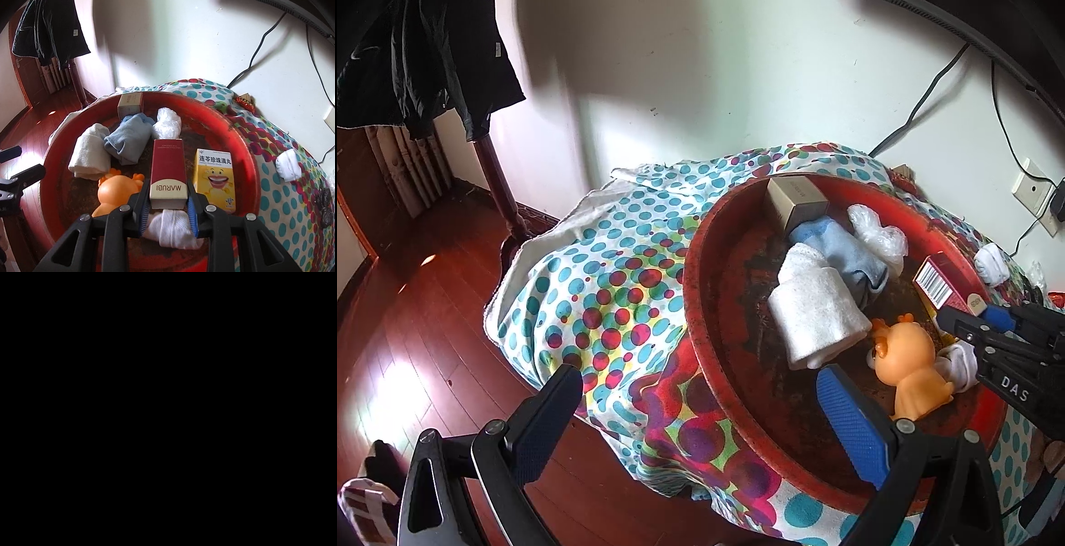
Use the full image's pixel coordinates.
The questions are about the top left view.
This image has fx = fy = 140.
The estimated distance from the gold box near <130, 102> to the yellow medicine box near <215, 179> is one hundred eighty-four millimetres.
Out of the gold box near <130, 102> and the white towel roll near <90, 155>, closest to the camera is the white towel roll.
Taking depth into account, the round red tray near <240, 135> and the blue cloth near <130, 140> are one hundred sixty-seven millimetres apart.
Between the dark red MARUBI box near <168, 168> and the dotted tablecloth near <268, 188>, the one more in the foreground is the dark red MARUBI box.
The depth of the round red tray near <240, 135> is one hundred ninety-seven millimetres.
The distance between the lens and the yellow medicine box near <215, 179> is one hundred fifty-two millimetres.
